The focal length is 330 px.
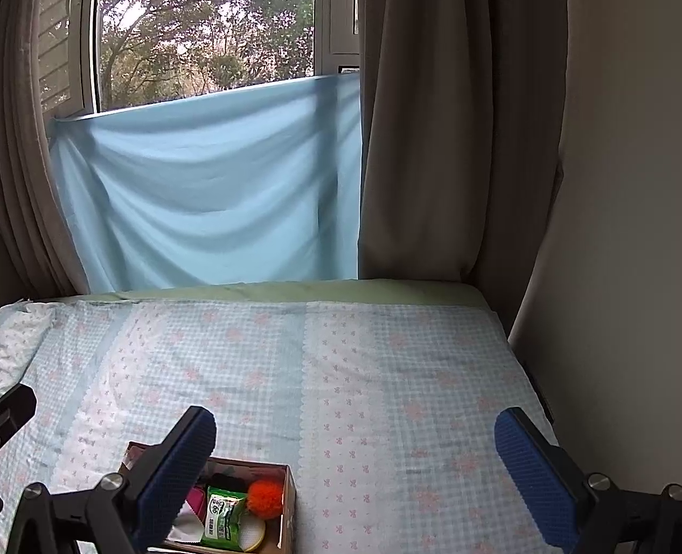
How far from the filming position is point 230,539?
0.375 m

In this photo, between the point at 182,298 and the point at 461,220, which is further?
the point at 182,298

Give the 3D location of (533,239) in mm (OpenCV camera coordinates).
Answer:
(580, -131, 879)

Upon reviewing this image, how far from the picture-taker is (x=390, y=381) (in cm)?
70.6

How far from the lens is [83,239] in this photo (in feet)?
3.625

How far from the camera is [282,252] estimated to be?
1.233 m

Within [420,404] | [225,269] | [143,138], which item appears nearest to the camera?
[420,404]

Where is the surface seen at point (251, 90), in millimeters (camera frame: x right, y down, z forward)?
(-287, -605, 912)

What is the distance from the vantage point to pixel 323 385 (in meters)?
0.703

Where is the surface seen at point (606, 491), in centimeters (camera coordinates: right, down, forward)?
(7.1, 5.4, 5.2)

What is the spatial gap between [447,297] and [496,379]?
1.090 ft

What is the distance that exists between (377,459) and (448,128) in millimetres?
773

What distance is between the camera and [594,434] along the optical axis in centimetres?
55.9

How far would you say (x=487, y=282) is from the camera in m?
1.003

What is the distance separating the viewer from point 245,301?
37.39 inches

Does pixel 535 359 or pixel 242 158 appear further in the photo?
pixel 242 158

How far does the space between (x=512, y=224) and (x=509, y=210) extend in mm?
45

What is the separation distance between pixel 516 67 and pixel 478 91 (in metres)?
0.148

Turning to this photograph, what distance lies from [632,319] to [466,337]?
17.22 inches

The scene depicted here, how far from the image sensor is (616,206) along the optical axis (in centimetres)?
54.5

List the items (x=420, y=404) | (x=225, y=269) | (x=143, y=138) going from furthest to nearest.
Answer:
(x=225, y=269)
(x=143, y=138)
(x=420, y=404)

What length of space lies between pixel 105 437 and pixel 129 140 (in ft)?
3.193

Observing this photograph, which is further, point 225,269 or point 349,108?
point 225,269
